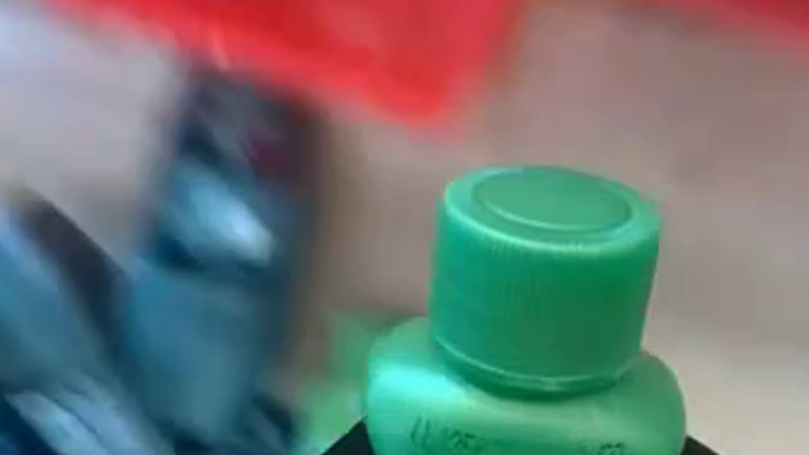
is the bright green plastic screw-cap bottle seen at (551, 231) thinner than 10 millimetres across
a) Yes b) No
b
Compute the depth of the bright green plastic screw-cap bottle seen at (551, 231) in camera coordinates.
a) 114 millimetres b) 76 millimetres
b
